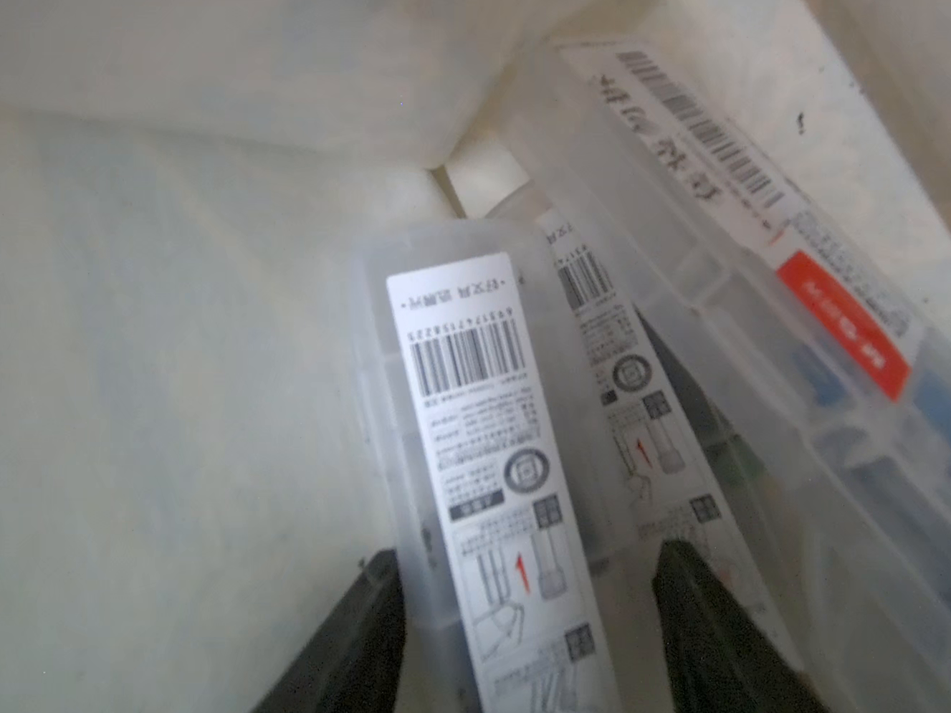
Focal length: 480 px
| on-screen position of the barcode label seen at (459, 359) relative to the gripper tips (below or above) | above |
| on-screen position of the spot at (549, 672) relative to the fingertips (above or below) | below |
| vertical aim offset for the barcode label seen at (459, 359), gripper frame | up: 39 mm |
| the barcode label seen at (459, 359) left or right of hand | left |
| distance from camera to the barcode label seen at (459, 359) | 94 mm |
